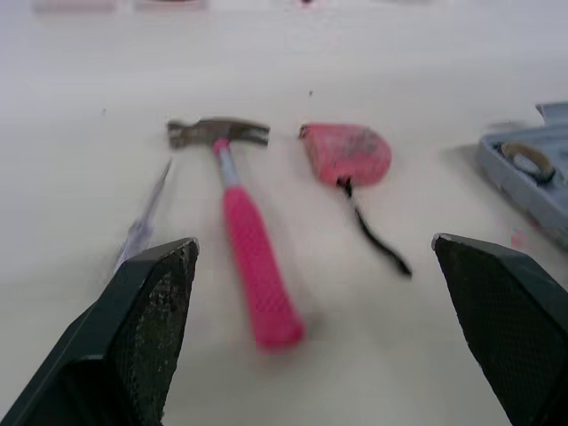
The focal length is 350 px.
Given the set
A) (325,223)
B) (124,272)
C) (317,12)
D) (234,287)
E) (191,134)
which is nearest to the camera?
(124,272)

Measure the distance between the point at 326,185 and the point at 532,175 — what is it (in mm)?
146

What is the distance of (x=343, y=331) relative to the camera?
0.530ft

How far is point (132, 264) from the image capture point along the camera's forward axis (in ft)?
0.24

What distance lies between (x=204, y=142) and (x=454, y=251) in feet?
0.66

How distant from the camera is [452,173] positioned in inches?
10.15

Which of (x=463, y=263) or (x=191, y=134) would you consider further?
(x=191, y=134)

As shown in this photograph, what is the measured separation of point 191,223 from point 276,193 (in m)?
0.06

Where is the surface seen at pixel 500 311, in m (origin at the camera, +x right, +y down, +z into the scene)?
(0.045, 0.021, 0.074)

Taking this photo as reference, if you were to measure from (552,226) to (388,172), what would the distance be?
0.11 m

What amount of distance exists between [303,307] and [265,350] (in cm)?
2.9

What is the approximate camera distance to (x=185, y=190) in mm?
216

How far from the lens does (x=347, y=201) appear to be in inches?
8.98

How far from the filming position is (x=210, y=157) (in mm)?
243

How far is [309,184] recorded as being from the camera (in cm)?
23.6

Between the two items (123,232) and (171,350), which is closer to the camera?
(171,350)

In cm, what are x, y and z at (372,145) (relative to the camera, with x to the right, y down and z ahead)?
(6.2, -4.8, 25.5)

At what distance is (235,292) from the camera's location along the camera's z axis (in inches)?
6.66

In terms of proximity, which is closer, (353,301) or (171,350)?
(171,350)

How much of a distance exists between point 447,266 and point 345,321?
79 millimetres

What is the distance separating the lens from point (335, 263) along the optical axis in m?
0.19

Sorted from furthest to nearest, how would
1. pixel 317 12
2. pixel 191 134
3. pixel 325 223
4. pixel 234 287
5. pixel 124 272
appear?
1. pixel 317 12
2. pixel 191 134
3. pixel 325 223
4. pixel 234 287
5. pixel 124 272

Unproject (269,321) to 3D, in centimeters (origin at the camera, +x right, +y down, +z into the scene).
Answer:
(-0.8, 4.7, 15.1)
